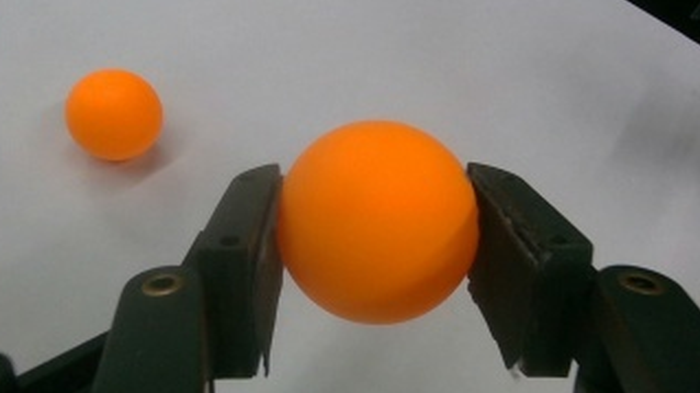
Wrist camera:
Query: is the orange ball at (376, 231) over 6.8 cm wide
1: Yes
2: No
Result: 2: No
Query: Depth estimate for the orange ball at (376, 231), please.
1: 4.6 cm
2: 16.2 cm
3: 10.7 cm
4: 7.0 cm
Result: 4: 7.0 cm
